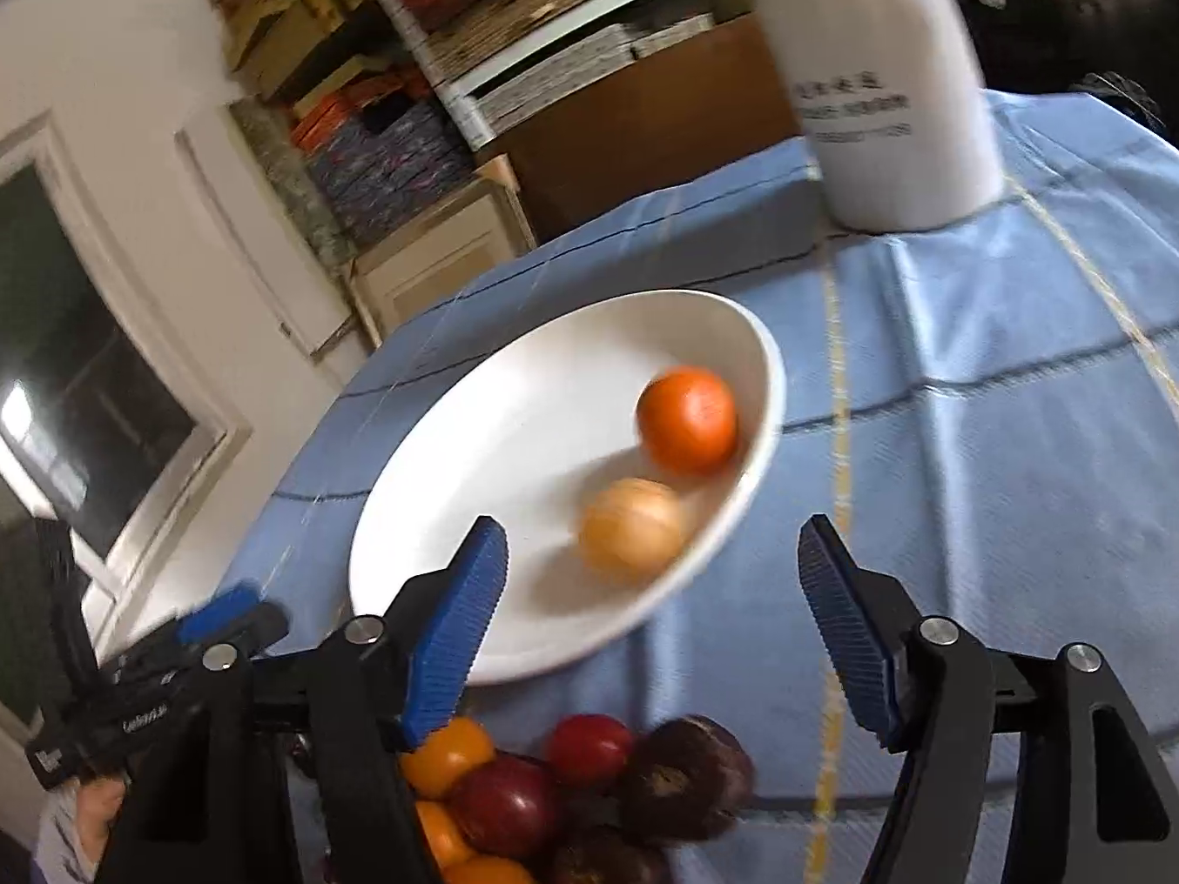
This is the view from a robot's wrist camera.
Any idea how wide the orange is?
~4.5 cm

Length of the straight line joining the paler yellow fruit seen at (632, 528) and the orange seen at (686, 420)?
~5.6 cm

Which lies at a shorter distance from the camera: the orange or the paler yellow fruit?
The paler yellow fruit

What's the camera depth reading for the white jug?
~25.0 cm

